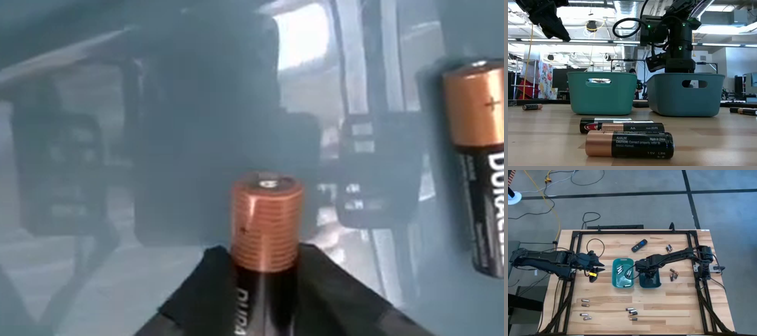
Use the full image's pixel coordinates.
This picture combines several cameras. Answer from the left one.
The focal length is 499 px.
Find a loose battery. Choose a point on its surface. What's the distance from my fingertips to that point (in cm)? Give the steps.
Where the fingertips would meet: pixel (253, 274), depth: about 10.9 cm
Loose battery: pixel (489, 170), depth: about 10.6 cm
Ahead = object depth - fingertip depth = 10.6 - 10.9 = -0.3 cm
Right of the fingertips: about 5.0 cm
Down from the fingertips: about -2.3 cm
Straight-line distance = sqrt(ahead^2 + right^2 + down^2) = sqrt((-0.3)^2 + 5.0^2 + (-2.3)^2) = 5.5 cm
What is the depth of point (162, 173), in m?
0.117
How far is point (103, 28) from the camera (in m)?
0.106
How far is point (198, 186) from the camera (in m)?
0.118
